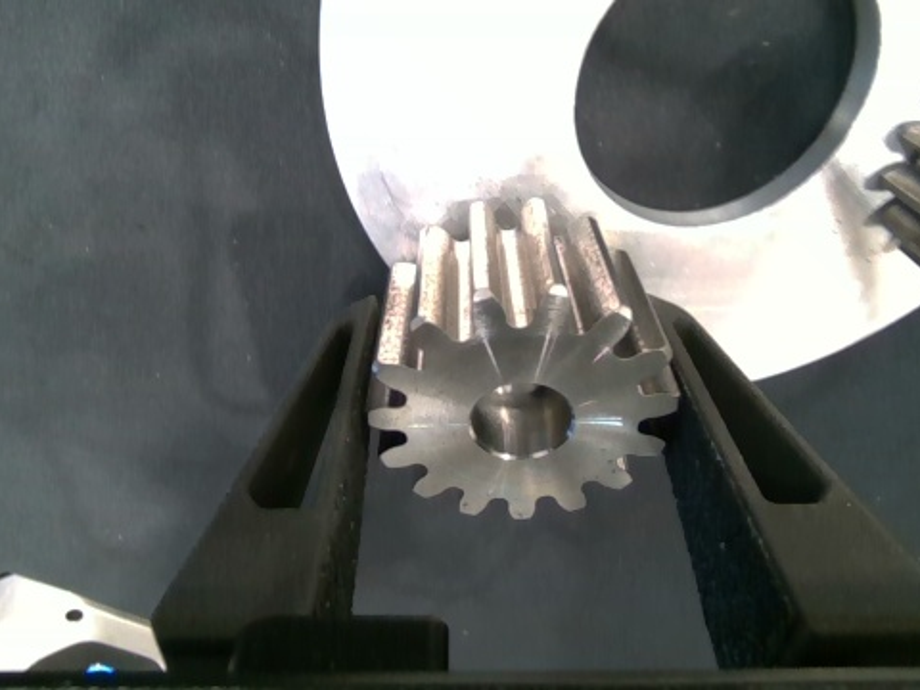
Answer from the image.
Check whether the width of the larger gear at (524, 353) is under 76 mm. yes
